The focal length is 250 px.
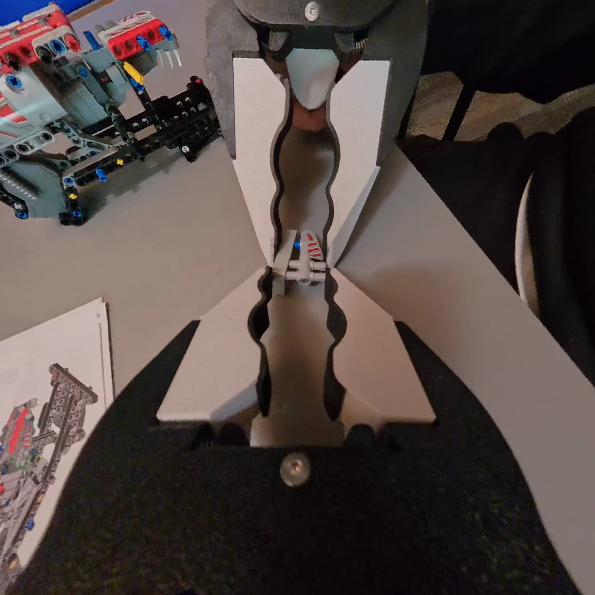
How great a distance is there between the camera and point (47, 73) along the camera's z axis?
165mm

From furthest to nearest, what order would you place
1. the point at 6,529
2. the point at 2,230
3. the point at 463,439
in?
the point at 2,230, the point at 6,529, the point at 463,439

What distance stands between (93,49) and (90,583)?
0.888 feet

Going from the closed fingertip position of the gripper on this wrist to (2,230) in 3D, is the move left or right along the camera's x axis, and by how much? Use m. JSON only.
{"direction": "left", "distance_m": 0.271}

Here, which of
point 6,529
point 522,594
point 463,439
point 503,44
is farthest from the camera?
point 503,44

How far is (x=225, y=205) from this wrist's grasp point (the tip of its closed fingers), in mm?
90

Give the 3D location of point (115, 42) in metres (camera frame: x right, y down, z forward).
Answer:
(-0.113, -0.159, 0.155)

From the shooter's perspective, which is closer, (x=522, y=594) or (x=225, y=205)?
(x=522, y=594)

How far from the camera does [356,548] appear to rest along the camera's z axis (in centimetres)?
4.0

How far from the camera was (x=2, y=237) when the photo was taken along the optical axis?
225 millimetres

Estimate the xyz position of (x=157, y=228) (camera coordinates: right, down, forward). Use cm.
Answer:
(-11.1, -5.4, 19.8)

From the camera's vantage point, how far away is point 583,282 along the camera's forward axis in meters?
0.16

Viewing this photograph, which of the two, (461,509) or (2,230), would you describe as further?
(2,230)

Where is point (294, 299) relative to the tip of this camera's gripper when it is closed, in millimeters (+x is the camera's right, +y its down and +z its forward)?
(-2, 16, 7)

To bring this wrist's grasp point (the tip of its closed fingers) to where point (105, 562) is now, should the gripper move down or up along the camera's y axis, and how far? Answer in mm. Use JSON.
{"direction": "down", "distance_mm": 56}

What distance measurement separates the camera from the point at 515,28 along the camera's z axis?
0.17 m

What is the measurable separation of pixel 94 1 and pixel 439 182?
1.717ft

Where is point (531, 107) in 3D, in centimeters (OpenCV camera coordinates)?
(97.3, -79.0, 103.6)

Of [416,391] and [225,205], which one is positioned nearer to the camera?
[416,391]

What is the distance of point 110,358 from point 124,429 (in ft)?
0.45

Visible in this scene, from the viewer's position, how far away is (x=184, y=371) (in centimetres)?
7.5

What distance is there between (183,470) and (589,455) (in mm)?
169

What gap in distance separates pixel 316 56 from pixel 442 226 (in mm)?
116

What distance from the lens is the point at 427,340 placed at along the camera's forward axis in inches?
5.46

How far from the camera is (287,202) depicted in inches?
7.25

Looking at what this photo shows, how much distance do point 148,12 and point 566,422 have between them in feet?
1.10

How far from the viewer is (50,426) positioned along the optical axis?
0.16 meters
